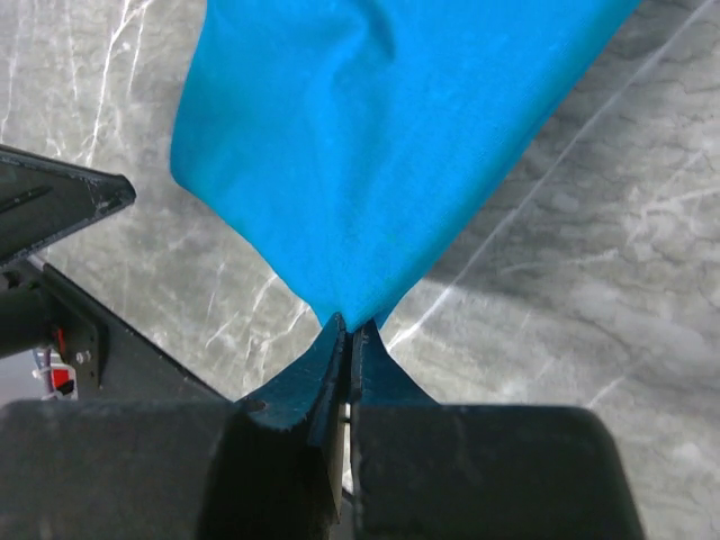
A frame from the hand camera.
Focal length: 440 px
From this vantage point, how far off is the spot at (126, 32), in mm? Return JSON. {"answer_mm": 292}
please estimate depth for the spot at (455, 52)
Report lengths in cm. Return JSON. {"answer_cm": 16.7}
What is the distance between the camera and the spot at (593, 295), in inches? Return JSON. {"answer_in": 6.8}
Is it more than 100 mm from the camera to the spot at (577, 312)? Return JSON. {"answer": true}
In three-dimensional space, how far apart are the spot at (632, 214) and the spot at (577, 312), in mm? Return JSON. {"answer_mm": 43}
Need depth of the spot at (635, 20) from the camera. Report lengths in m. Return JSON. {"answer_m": 0.148}
